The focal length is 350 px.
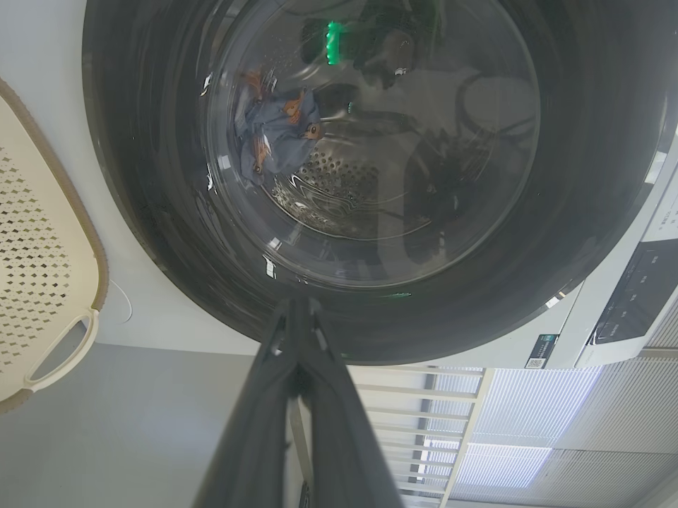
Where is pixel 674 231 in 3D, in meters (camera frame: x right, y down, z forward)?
(0.313, -0.022, 0.337)

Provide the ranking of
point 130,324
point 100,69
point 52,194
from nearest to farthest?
point 100,69, point 52,194, point 130,324

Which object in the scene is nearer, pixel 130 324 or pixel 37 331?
pixel 37 331

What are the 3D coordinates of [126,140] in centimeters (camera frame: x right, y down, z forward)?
(-18.4, -10.0, 28.2)

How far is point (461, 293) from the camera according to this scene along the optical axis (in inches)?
14.30

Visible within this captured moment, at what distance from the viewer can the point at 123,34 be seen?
0.236 metres

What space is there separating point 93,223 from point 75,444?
1.182 feet

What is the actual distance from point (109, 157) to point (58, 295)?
21.7cm

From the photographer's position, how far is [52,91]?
0.964ft

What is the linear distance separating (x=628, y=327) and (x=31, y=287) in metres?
0.711

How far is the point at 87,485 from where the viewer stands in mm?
504

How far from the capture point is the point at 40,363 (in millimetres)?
327

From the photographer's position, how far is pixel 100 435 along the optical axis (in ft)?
1.750

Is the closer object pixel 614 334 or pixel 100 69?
pixel 100 69

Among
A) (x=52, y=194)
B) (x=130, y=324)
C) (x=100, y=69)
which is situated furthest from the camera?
(x=130, y=324)

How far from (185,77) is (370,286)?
263mm

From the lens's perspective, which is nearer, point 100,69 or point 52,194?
point 100,69

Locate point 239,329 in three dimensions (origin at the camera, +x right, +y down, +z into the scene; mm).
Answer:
(-111, 85, 384)

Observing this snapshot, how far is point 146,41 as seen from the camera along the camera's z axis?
239 mm

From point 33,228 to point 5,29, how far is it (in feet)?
0.683

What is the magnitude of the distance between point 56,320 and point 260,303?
0.809 ft

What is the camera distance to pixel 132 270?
418 millimetres

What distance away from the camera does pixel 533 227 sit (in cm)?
31.7
